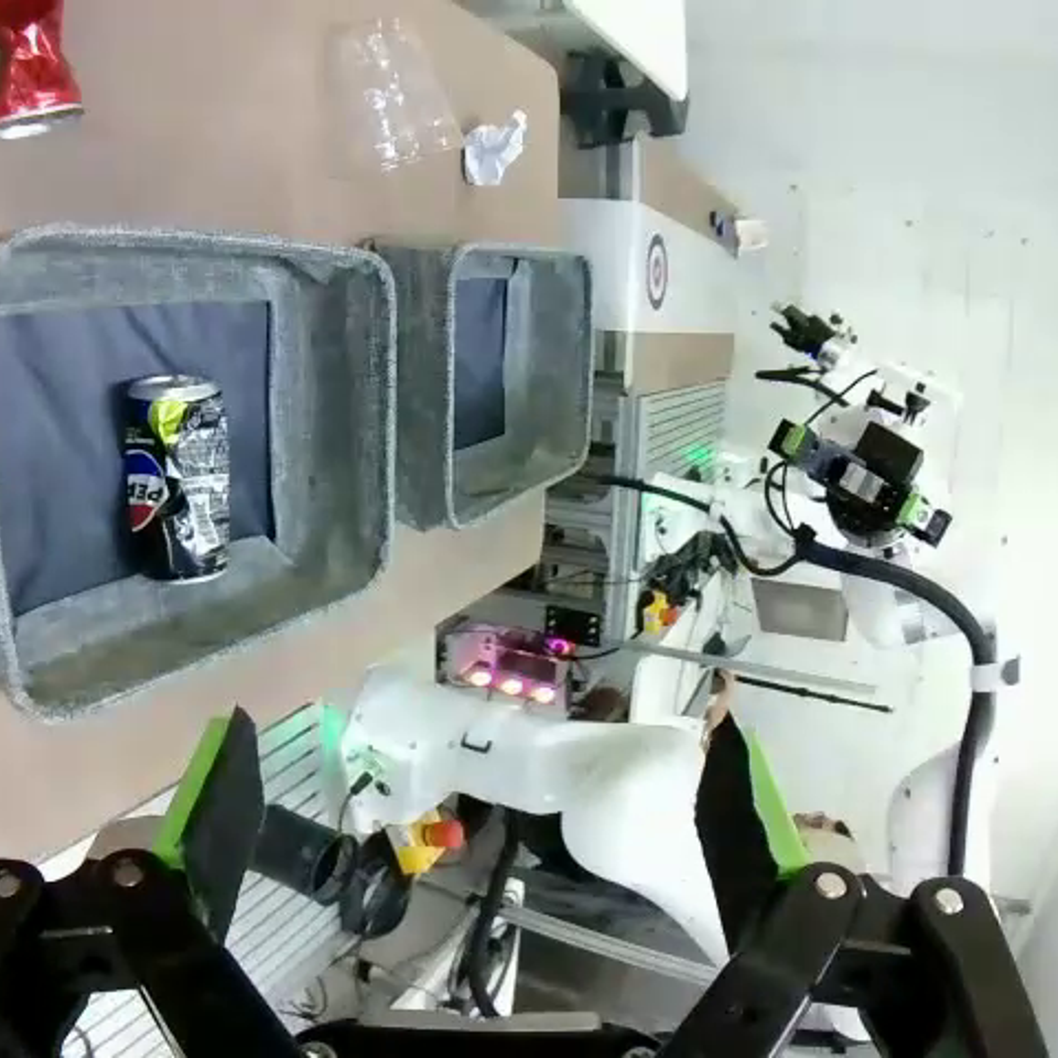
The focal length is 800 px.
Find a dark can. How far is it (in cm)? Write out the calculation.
Location: (177, 419)
Endpoints: (176, 375), (176, 578)
Span in the image = 578 - 375 = 203 px
Real span ~ 11.3 cm
Distance from the camera = focal length * real span / span in the image = 800 * 11.3 / 203 = 44.5 cm
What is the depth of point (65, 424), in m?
0.392
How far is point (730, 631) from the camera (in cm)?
269.6
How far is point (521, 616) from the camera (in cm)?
205.0
